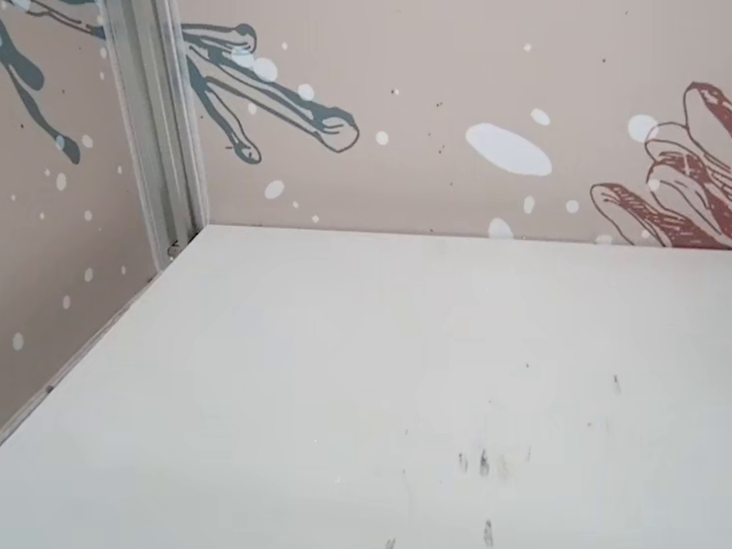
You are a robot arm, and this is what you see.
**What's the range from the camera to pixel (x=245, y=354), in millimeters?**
~380 mm

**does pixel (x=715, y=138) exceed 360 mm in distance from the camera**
yes

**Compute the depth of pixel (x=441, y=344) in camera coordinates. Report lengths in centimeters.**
~38.2 cm

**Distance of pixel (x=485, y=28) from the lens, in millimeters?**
~475 mm

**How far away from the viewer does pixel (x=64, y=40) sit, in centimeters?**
~44.7 cm

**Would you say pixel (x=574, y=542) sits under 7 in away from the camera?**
no

